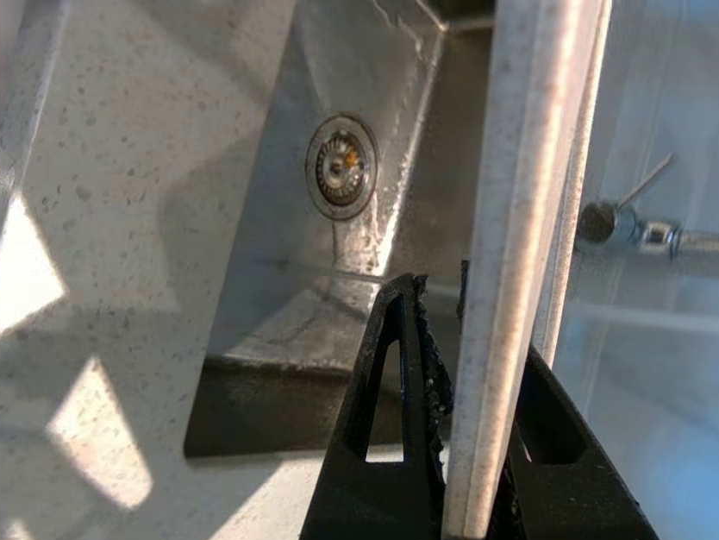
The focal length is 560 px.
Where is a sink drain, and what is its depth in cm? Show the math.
Position in the image: (342, 149)
Edges: (340, 115), (340, 219)
Span in pixels = 219 − 115 = 104 px
Physical span ≈ 11.5 cm
Distance from the camera = focal length × physical span ÷ span in pixels = 560 × 11.5 ÷ 104 = 61.9 cm
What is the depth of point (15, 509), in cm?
22.2
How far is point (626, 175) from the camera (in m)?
0.64
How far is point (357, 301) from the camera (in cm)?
69.4
